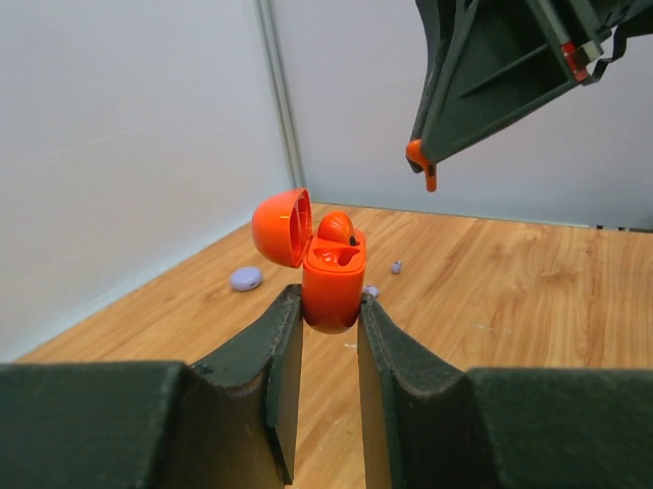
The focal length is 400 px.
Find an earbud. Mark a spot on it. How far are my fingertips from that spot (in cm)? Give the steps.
Where the fingertips would meet: pixel (330, 297), depth ≈ 14.9 cm
Earbud: pixel (337, 228), depth ≈ 13.5 cm
Ahead = object depth - fingertip depth = 13.5 - 14.9 = -1.4 cm
Right of the fingertips ≈ 0.2 cm
Down from the fingertips ≈ -2.5 cm
Total distance = √(ahead² + right² + down²) = √((-1.4)² + 0.2² + (-2.5)²) = 2.9 cm
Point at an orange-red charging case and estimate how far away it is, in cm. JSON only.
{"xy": [282, 221], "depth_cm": 12.6}
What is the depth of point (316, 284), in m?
0.123
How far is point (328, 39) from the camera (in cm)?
81.3
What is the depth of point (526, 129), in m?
0.690
